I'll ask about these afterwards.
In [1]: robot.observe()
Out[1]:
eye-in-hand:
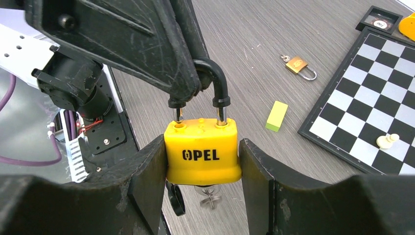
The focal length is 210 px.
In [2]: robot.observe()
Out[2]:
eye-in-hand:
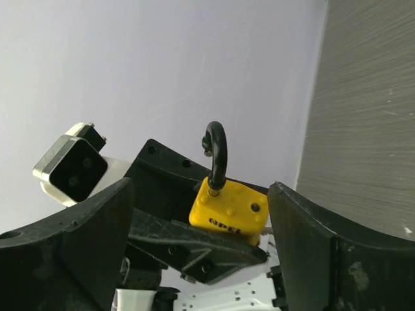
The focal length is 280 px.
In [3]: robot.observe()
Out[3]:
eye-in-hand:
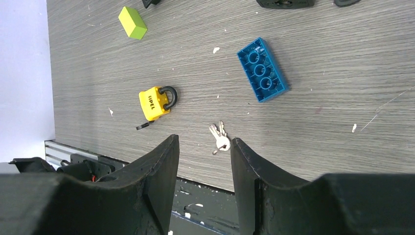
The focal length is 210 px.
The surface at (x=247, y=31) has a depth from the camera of 25.7cm.
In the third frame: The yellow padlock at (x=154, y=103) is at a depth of 32.7cm.
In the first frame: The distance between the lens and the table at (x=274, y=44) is 49.0cm.
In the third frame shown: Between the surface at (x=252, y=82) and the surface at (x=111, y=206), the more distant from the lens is the surface at (x=252, y=82).
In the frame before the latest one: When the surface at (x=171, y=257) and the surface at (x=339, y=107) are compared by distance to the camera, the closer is the surface at (x=171, y=257).
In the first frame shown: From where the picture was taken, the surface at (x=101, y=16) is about 10.4cm away.
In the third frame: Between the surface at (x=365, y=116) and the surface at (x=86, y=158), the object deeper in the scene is the surface at (x=86, y=158).
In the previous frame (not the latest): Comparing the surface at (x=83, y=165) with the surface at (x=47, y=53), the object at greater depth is the surface at (x=47, y=53).
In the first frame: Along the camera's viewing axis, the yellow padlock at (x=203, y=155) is 12.7cm out.
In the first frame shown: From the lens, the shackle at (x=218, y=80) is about 12.0cm away.
